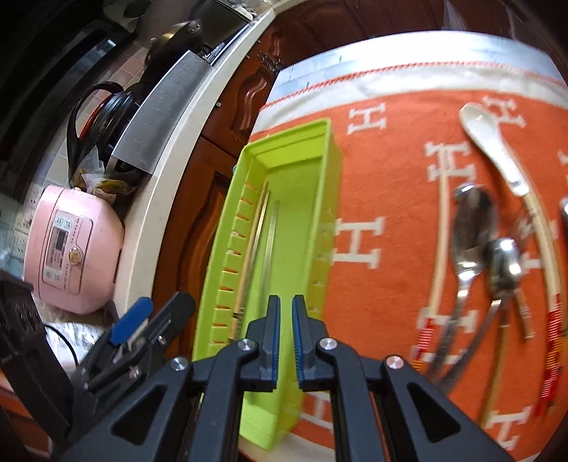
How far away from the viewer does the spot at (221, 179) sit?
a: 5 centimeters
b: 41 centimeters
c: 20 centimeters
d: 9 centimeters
b: 41 centimeters
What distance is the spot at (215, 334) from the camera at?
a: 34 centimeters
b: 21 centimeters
b: 21 centimeters
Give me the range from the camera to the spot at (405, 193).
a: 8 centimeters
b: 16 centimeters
b: 16 centimeters
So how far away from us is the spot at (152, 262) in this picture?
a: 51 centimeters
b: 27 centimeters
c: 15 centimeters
b: 27 centimeters
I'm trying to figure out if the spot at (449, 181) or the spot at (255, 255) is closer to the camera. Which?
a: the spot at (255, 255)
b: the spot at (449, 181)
b: the spot at (449, 181)
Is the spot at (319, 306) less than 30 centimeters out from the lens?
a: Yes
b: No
a: Yes
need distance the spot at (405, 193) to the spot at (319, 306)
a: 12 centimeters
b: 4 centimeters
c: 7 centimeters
a: 12 centimeters
